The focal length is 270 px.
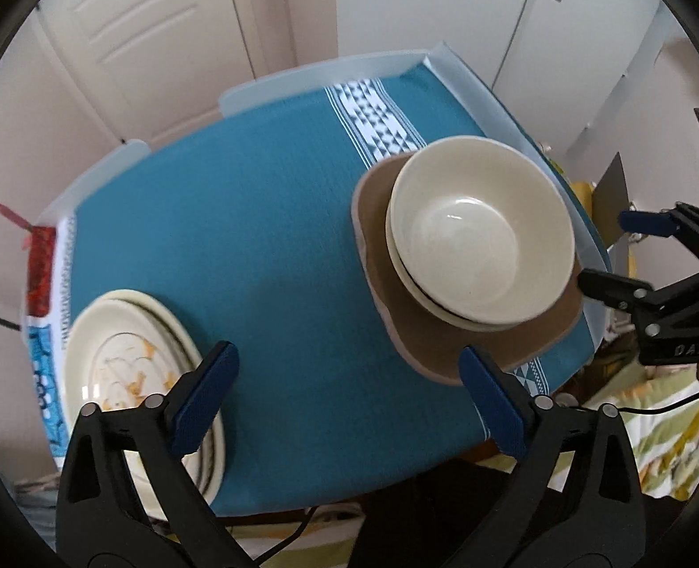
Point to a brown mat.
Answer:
(394, 281)

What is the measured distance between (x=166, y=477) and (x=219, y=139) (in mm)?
308

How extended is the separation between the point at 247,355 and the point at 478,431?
192 millimetres

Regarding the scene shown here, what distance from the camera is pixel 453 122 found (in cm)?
25.0

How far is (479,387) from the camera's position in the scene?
0.09 m

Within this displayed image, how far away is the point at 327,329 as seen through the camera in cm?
20.4

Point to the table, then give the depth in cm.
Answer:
[262, 219], 22.7 cm

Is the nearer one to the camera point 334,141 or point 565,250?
point 565,250

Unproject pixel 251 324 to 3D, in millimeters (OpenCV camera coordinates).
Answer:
(-77, 32, 205)

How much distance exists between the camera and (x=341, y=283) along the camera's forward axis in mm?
213

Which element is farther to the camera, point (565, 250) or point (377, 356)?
point (377, 356)

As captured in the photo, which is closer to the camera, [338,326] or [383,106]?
[338,326]

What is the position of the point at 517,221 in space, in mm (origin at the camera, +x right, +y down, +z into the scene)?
(124, -45, 170)

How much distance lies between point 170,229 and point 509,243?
0.977 feet

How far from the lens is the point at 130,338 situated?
179 millimetres

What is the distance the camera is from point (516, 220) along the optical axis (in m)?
0.17

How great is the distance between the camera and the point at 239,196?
0.23 metres

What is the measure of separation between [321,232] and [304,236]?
0.01 meters

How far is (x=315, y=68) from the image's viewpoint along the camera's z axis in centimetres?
24.7
